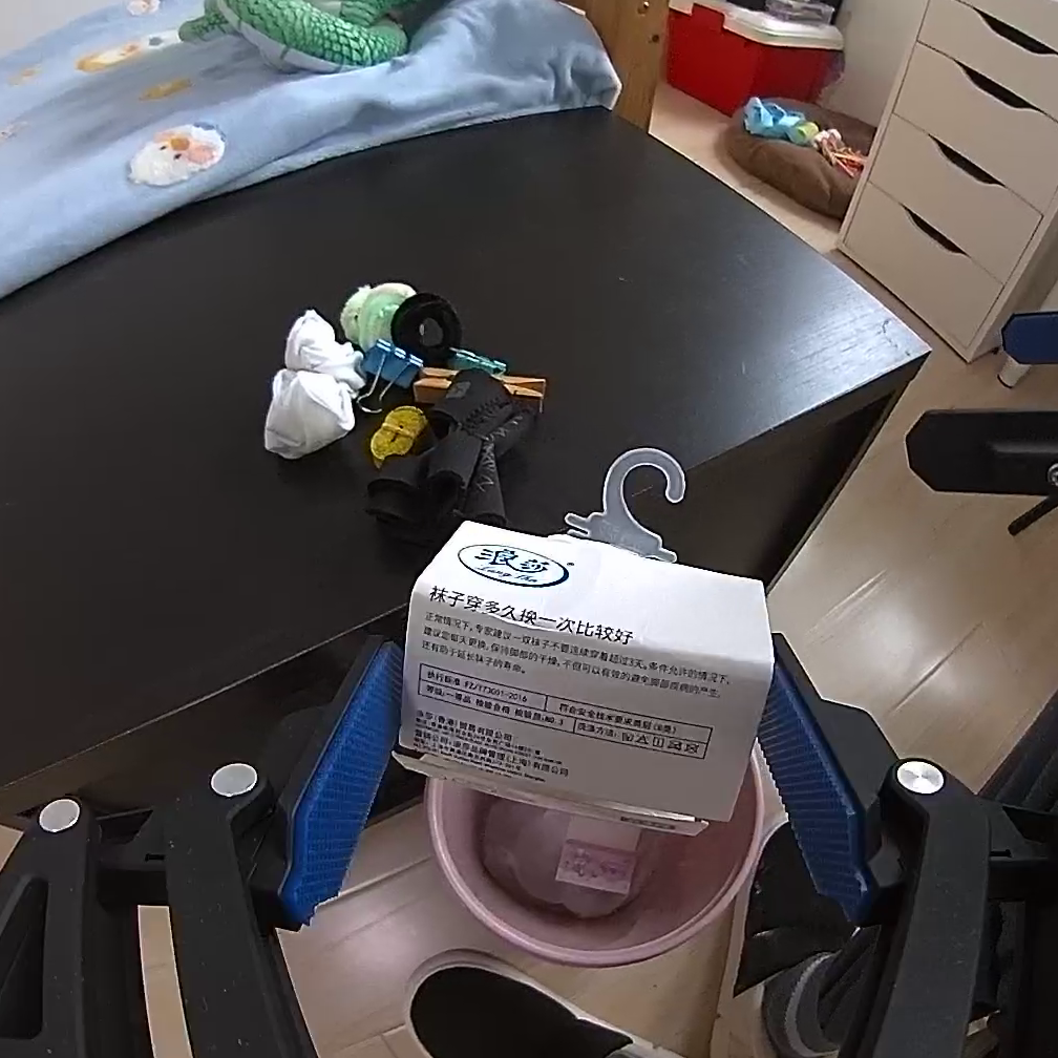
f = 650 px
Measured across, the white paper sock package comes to 6.3 centimetres.
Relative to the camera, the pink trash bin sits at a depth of 42.0 centimetres.
